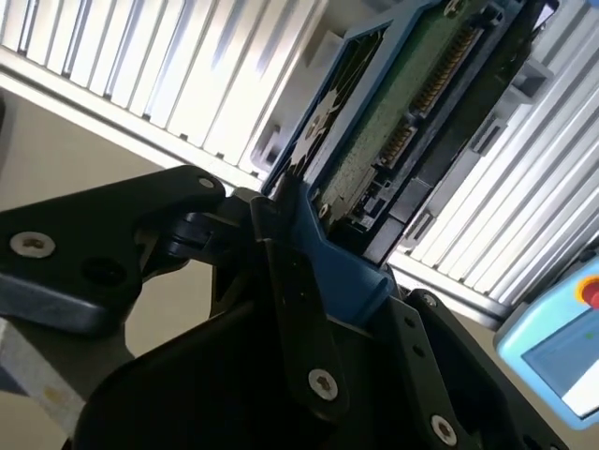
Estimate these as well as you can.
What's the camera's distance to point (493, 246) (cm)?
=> ~42.3 cm
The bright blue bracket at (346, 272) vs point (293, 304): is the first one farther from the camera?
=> yep
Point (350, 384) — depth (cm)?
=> ~8.0 cm
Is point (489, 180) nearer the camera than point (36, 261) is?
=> nope
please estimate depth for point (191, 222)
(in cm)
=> ~10.5 cm
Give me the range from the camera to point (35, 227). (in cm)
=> ~7.0 cm
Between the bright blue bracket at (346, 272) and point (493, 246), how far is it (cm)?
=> ~37.5 cm
